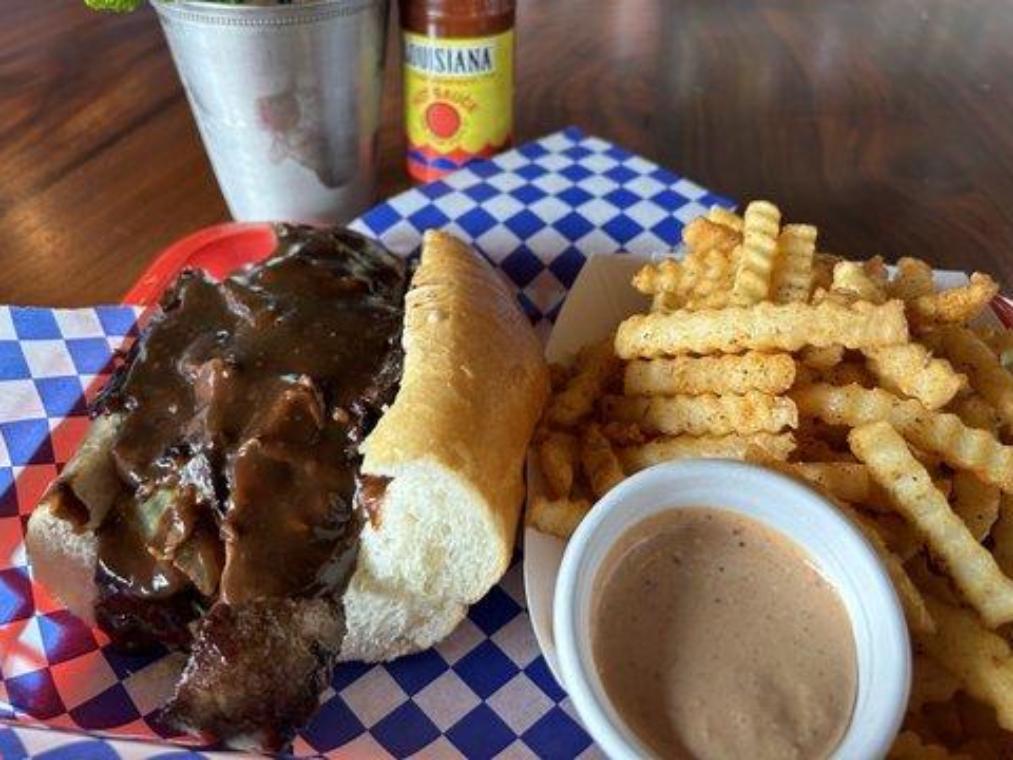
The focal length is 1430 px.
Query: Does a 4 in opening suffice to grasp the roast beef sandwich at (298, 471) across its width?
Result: no
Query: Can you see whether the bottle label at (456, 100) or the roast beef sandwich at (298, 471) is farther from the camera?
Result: The bottle label sits farther back.
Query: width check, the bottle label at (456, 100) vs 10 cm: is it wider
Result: no
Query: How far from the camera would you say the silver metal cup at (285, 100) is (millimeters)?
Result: That's 546 mm.
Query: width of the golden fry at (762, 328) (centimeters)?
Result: The golden fry at (762, 328): about 1.4 cm.
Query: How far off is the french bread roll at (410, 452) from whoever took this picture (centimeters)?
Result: The camera is 42.2 cm from the french bread roll at (410, 452).
